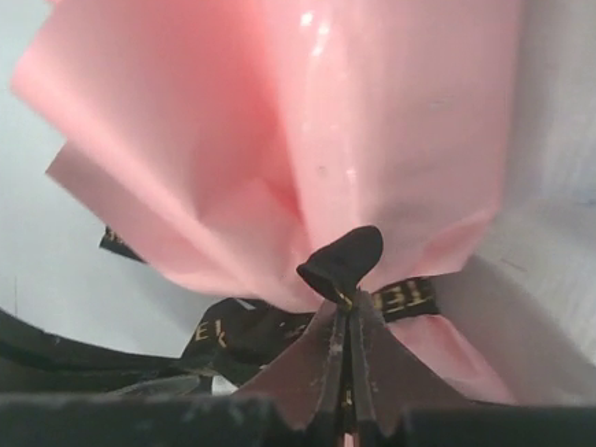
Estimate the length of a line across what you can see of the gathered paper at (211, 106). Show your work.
Physical size ≈ 13.5 cm
Endpoints: (33, 106), (510, 106)
Size in the image = 510 - 33 = 477 px
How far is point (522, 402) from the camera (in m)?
0.210
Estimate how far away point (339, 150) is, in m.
0.147
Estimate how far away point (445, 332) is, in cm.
18.5
